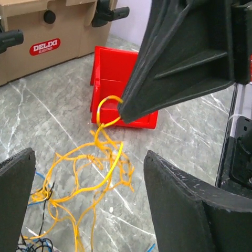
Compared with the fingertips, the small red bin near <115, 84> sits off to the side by 1.7 in to the right.
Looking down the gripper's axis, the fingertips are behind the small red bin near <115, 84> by 13.2 in.
